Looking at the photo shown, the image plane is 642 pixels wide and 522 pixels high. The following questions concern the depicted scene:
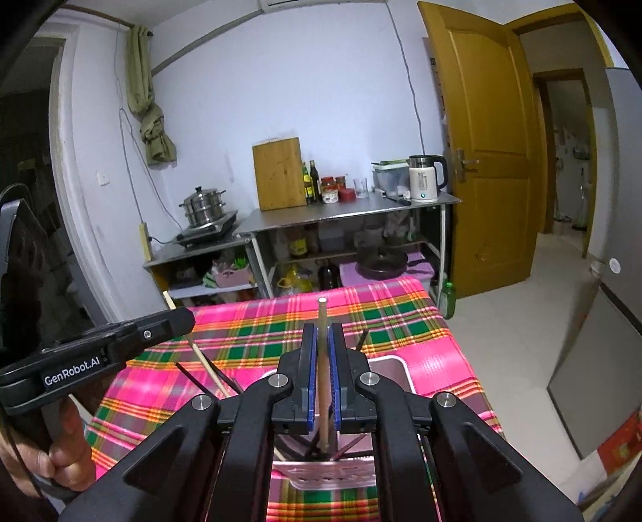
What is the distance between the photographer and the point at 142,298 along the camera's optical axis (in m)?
1.215

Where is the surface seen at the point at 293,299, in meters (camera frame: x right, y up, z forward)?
(-0.066, -0.075, 0.621)

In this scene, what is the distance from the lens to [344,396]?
7.5 centimetres

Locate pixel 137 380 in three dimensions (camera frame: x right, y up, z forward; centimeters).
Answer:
(-41.5, -25.1, 40.6)

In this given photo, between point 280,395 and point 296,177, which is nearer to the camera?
point 280,395

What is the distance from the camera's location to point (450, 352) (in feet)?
1.208

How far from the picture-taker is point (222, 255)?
1350 mm

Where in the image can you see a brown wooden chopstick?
(322, 317)

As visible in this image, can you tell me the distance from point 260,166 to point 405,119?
100.6cm

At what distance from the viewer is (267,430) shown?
5.8 cm

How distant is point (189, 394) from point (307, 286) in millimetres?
1331

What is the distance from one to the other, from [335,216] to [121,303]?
1.279 meters

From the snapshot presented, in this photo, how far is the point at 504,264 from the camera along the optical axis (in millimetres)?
1405

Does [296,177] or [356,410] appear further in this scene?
[296,177]

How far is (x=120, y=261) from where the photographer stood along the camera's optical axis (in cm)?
104.9

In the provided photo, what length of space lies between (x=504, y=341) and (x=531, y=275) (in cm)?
89.7

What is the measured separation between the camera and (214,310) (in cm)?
63.5

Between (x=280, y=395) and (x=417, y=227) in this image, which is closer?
(x=280, y=395)
